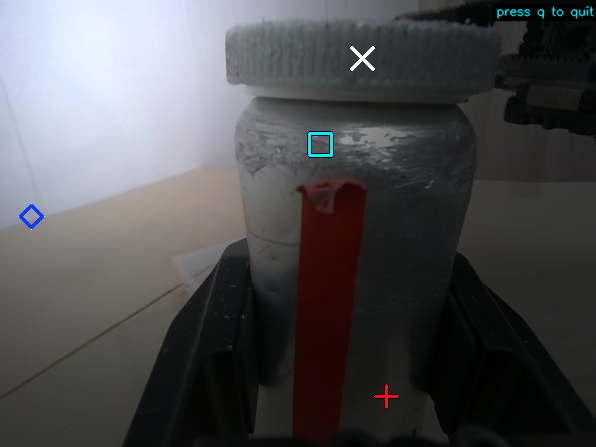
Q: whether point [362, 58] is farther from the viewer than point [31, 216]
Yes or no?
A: No.
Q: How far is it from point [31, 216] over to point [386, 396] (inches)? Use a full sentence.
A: distance from point [31, 216] to point [386, 396] is roughly 25.0in
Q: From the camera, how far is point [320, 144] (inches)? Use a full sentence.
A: In this image, the depth of point [320, 144] is roughly 2.2in.
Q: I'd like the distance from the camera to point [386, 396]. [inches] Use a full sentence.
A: The range from the camera to point [386, 396] is 2.8in.
